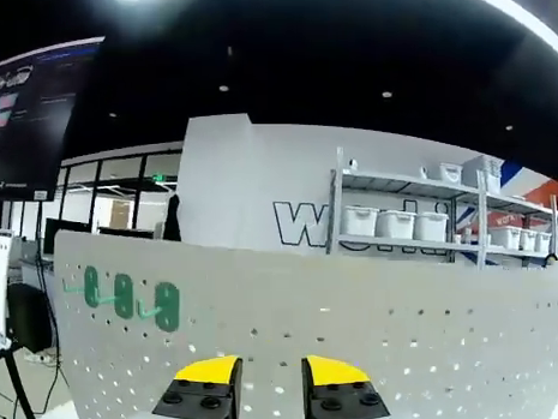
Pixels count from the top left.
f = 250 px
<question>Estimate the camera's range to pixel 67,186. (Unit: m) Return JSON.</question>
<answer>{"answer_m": 3.69}</answer>
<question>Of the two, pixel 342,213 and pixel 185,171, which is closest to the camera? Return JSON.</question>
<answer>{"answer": "pixel 342,213"}</answer>
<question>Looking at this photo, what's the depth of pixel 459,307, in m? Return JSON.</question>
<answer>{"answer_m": 0.16}</answer>
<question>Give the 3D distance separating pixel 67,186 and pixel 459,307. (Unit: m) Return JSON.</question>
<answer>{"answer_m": 5.57}</answer>
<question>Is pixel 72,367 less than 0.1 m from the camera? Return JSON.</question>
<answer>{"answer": false}</answer>
